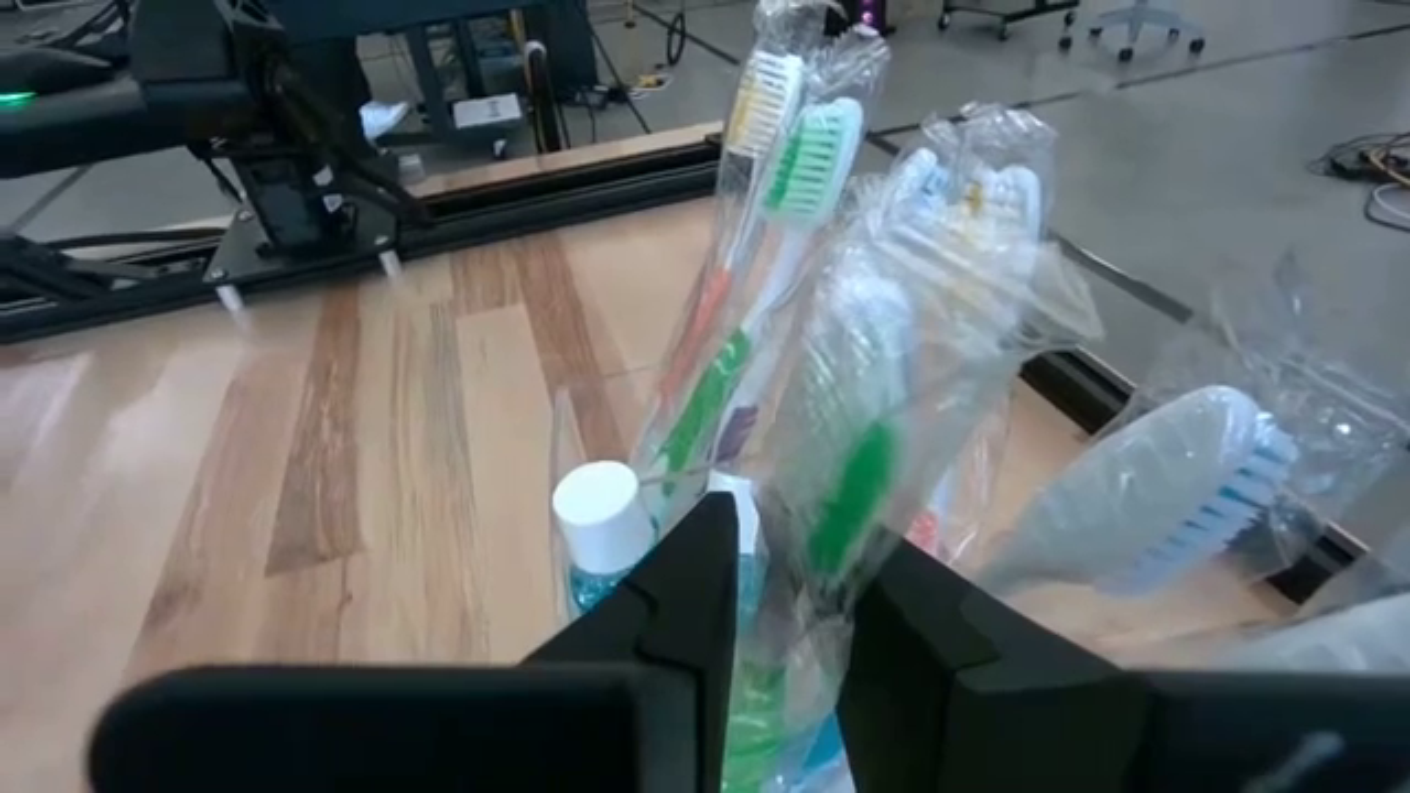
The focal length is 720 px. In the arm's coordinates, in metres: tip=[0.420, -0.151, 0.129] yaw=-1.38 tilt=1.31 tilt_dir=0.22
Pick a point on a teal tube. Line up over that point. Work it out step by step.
Teal tube: at (600, 536)
Going straight down, the gripper lands: below the picture
Gap right in the picture ≈ -0.041 m
Gap up in the picture ≈ 0.047 m
Picture right, in the arm's axes = (cos(yaw), sin(yaw)) = (cos(-1.38), sin(-1.38)) = (0.190, -0.982)
Picture up, in the arm's axes = (-sin(yaw), cos(yaw)) = (0.982, 0.190)
Move = gap right × picture right + gap up × picture up = -0.041 × (0.190, -0.982) + 0.047 × (0.982, 0.190) = (0.038, 0.049) m
New position = tip + move = (0.420, -0.151) + (0.038, 0.049) = (0.458, -0.102) m
Distance to move = √(0.038² + 0.049²) = 0.062 m
Lined up before the move (within 0.02 m)? 0.062 ≥ 0.02, so no
